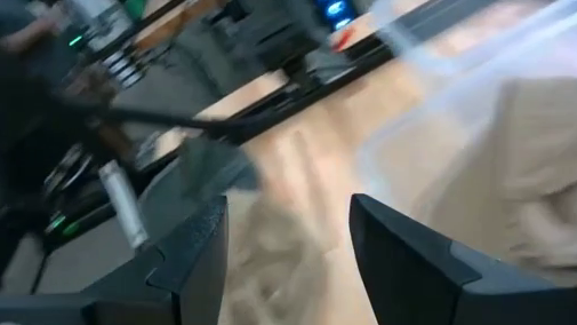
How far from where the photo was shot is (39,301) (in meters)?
0.035

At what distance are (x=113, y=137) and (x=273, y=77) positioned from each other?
0.337 meters

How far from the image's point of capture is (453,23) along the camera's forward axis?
0.607 m

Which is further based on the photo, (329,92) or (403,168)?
(329,92)

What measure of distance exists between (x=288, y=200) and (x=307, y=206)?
36mm

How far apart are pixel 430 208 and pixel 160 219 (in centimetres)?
43.3

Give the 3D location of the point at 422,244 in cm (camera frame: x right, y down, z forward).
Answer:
(2.6, 1.6, 7.6)

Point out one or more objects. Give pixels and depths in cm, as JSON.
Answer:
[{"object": "hat", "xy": [549, 176], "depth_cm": 29.5}]

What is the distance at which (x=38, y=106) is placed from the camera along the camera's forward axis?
538mm

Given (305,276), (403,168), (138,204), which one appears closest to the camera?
(403,168)

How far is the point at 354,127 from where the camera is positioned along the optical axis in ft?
1.858

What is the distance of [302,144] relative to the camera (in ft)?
1.968

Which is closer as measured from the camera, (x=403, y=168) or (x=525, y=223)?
(x=525, y=223)

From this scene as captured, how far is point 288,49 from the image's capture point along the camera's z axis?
0.576m

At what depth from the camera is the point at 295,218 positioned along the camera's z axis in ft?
1.606

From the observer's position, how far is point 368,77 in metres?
0.626

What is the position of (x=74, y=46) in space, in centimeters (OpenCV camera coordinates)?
(-100.8, -54.7, 166.6)

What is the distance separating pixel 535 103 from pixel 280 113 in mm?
411
